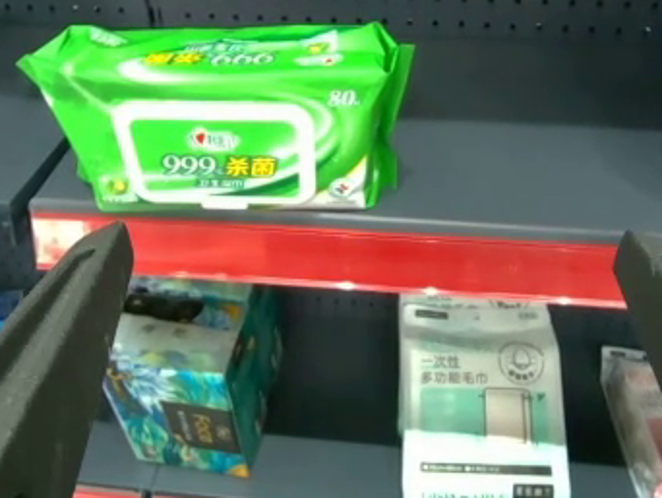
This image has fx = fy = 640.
If you covered the right half of this photo with your hand, would most of the green wipes pack still be visible? -> Yes.
If you pull the green wipes pack toward the centre of the photo, on which side of it are you, right or left? -> Right.
